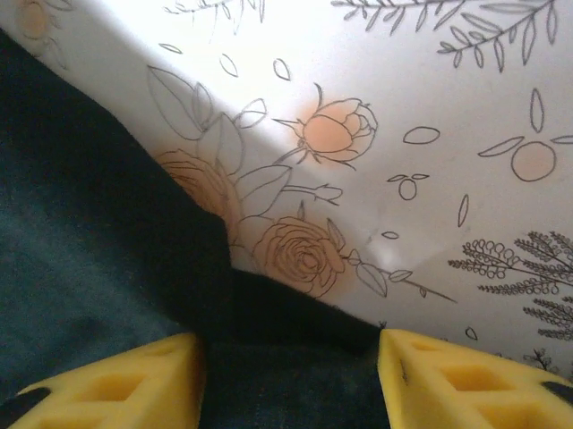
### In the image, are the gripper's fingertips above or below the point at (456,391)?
above

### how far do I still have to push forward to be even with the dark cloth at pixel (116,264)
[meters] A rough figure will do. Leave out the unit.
0.01

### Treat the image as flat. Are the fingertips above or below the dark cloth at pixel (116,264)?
below

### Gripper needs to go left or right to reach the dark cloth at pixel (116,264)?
left

